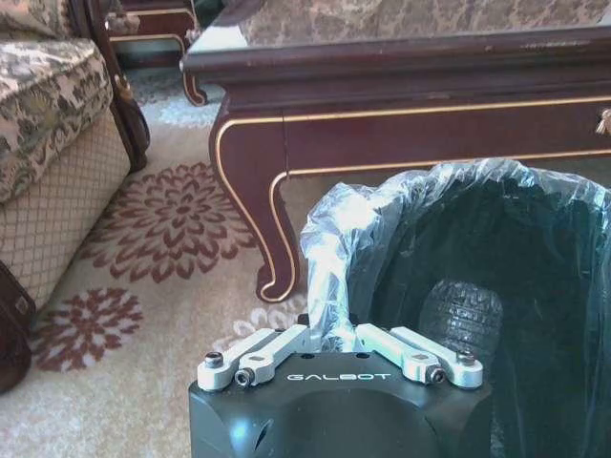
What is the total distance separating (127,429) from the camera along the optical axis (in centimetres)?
62.3

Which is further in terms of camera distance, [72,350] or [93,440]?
[72,350]

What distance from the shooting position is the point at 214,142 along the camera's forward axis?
591 millimetres

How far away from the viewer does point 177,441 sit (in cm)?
60.6

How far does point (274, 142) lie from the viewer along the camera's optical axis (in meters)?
0.59

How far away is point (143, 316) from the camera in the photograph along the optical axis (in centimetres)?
81.5

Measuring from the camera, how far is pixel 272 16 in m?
0.69

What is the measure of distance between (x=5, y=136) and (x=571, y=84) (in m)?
0.92

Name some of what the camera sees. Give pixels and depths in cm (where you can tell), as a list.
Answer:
- curved leg [259,201]: 66.5 cm
- bin [535,286]
- liner [333,248]

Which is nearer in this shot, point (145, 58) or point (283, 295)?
point (283, 295)

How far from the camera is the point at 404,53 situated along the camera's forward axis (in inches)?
19.41

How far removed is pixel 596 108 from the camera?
587 mm

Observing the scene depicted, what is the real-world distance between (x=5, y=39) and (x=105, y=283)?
66.2 cm

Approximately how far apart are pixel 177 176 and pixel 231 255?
494 millimetres

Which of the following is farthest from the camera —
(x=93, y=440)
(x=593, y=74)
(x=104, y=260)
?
(x=104, y=260)

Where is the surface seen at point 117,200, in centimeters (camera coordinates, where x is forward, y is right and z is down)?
(118.6, -60.2, -10.9)

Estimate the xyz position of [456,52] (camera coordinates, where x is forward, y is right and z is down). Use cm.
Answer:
(49.5, 19.7, -24.2)

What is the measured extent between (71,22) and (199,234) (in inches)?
24.30
